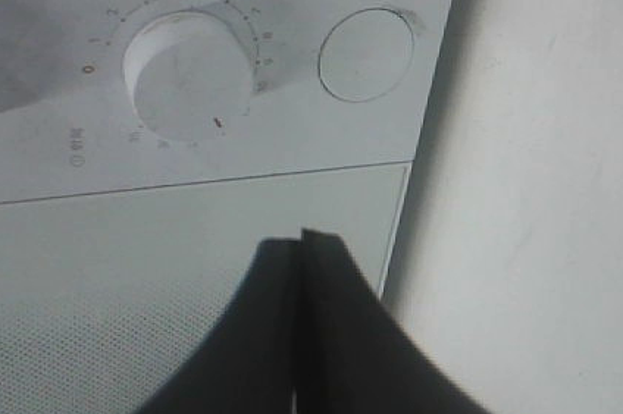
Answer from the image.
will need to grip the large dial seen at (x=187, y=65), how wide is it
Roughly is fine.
About 0.04 m
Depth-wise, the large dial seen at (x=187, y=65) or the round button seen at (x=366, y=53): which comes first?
The large dial
